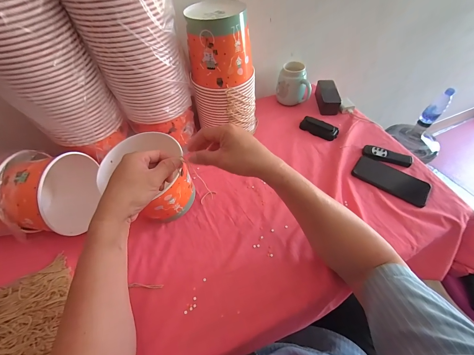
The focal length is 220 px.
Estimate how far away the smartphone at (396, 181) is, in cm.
53.0
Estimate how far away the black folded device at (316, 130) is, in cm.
64.9
